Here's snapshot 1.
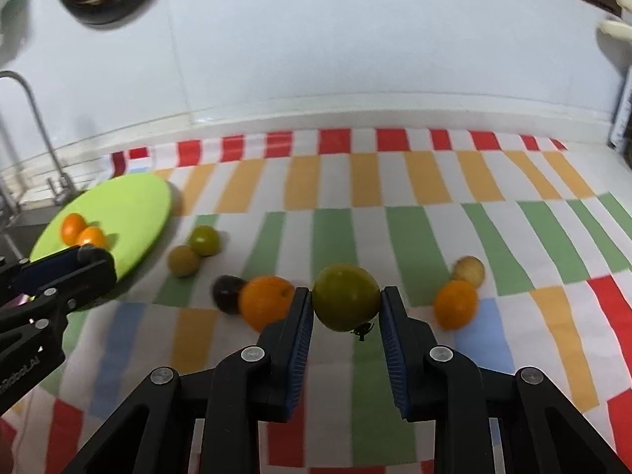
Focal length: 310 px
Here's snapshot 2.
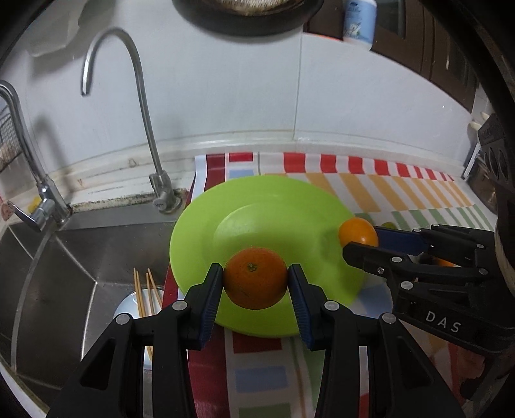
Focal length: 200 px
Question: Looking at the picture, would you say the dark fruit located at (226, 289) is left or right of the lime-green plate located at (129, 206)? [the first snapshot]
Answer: Right

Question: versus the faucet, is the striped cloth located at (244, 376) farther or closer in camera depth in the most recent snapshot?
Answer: Closer

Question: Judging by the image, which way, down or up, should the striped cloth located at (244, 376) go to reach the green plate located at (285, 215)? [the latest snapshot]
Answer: Up

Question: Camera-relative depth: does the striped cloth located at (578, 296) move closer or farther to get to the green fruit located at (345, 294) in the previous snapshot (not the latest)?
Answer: Closer

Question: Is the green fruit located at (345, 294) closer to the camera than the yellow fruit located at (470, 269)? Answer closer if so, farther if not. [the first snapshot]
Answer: Closer

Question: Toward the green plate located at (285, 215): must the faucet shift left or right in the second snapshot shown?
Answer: Right

